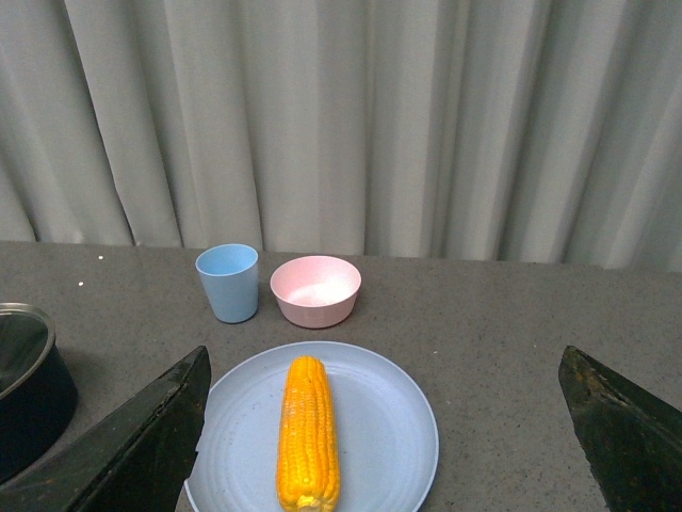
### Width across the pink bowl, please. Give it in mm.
Around 111 mm

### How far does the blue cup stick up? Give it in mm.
Around 81 mm

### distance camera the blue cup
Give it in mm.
Around 574 mm

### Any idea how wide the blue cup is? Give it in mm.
Around 66 mm

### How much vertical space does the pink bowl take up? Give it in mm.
Around 42 mm

